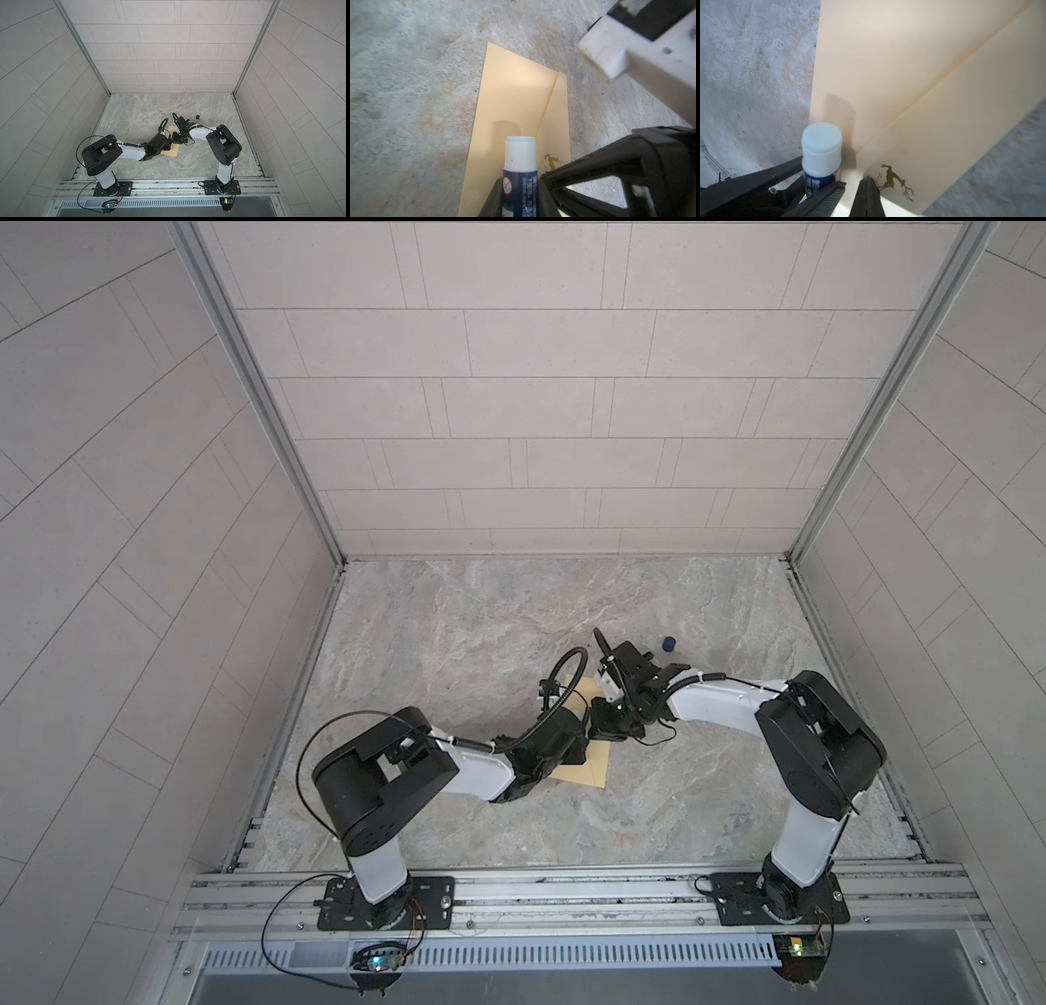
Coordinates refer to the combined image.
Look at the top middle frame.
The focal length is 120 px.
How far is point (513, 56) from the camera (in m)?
0.14
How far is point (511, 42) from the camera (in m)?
0.14
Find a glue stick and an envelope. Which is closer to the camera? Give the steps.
Glue stick: at (519, 159), depth ≈ 7.9 cm
Envelope: at (512, 97), depth ≈ 12.5 cm
Compare the depths: 7.9 < 12.5
Answer: glue stick
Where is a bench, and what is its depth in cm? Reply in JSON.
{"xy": [406, 94], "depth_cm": 8.8}
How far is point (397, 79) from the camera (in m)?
0.09
